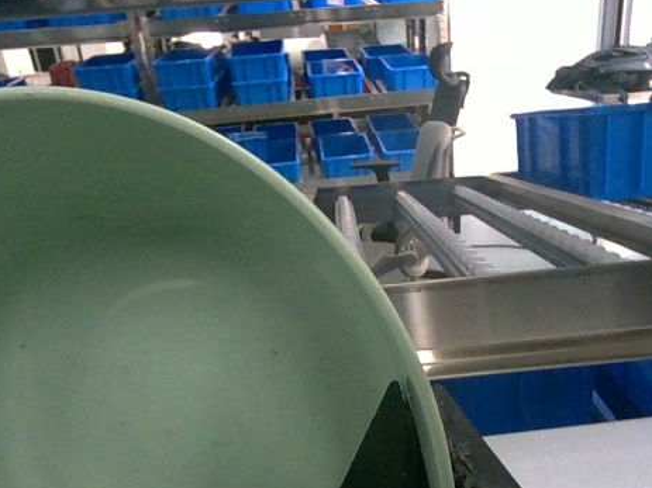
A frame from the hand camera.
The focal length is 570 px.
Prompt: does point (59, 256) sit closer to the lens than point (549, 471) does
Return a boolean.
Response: True

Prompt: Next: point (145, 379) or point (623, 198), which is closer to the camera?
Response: Point (145, 379).

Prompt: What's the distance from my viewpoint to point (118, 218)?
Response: 11.4 centimetres.

